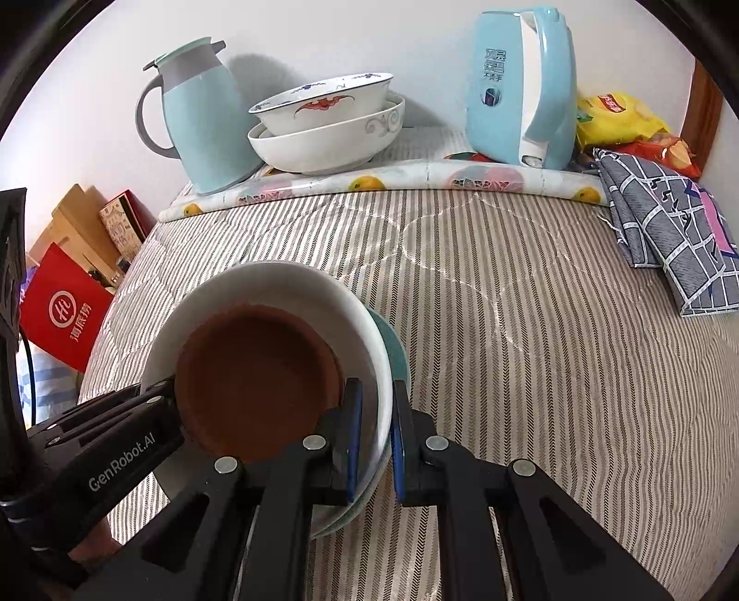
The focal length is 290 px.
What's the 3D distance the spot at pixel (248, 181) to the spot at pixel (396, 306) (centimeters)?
About 28.8 centimeters.
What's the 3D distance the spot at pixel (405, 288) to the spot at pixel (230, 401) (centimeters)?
About 14.7 centimeters.
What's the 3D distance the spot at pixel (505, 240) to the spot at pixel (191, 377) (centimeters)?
About 24.8 centimeters.
